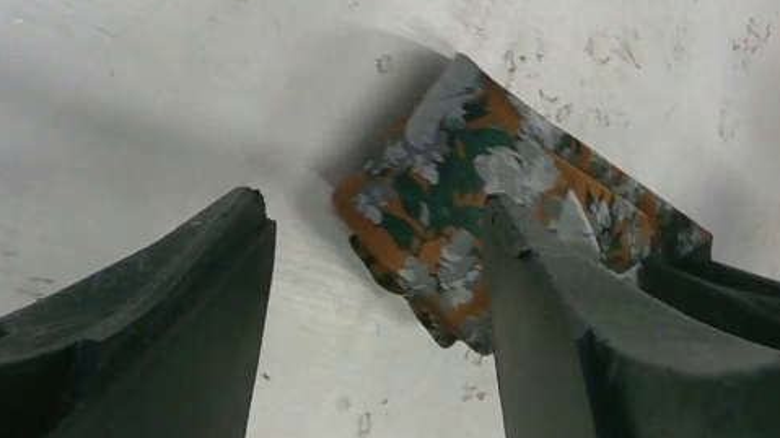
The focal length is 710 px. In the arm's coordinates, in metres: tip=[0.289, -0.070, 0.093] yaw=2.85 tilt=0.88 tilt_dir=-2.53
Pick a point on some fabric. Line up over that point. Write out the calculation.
Fabric: at (474, 147)
Where the gripper would land: (215, 127)
Error right in the picture: about 0.062 m
Error up in the picture: about -0.004 m
Picture right, in the arm's axes = (cos(yaw), sin(yaw)) = (cos(2.85), sin(2.85)) = (-0.958, 0.287)
Picture up, in the arm's axes = (-sin(yaw), cos(yaw)) = (-0.287, -0.958)
Move = error right * picture right + error up * picture up = 0.062 * (-0.958, 0.287) + (-0.004) * (-0.287, -0.958) = (-0.058, 0.022) m
Target = tip + move = (0.289, -0.070) + (-0.058, 0.022) = (0.231, -0.048) m
Length of the move = sqrt((-0.058)^2 + 0.022^2) = 0.062 m
Already lined up (within 0.02 m)? 0.062 >= 0.02, so no
